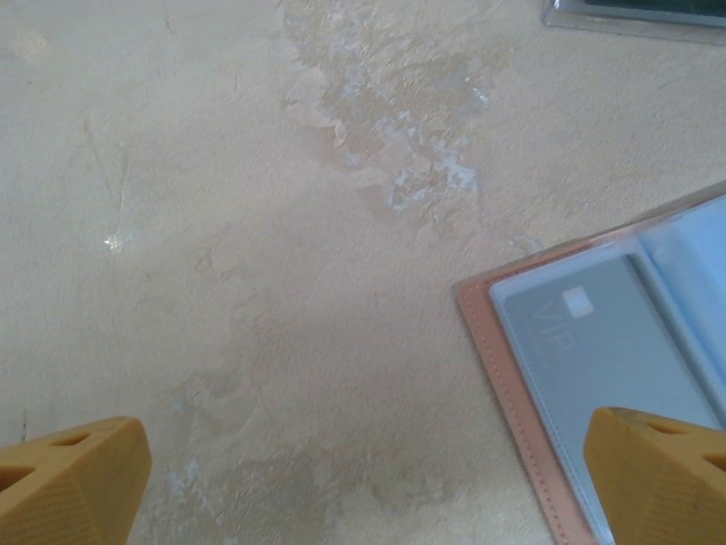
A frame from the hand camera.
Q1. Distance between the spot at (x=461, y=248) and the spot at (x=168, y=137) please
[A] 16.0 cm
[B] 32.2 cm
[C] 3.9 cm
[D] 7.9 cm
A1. [A] 16.0 cm

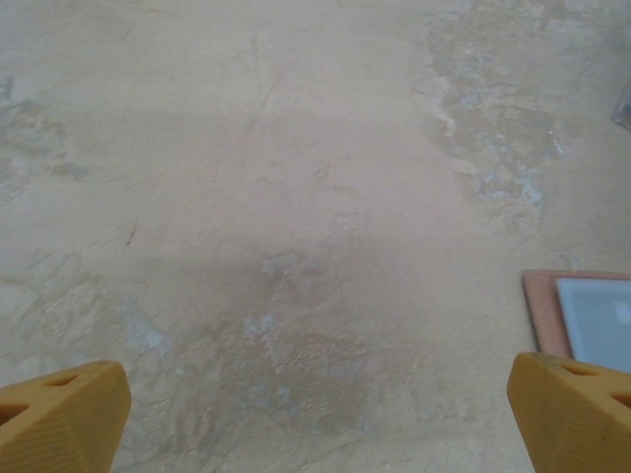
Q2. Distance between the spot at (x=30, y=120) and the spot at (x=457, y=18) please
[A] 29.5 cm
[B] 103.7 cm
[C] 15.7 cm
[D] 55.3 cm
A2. [A] 29.5 cm

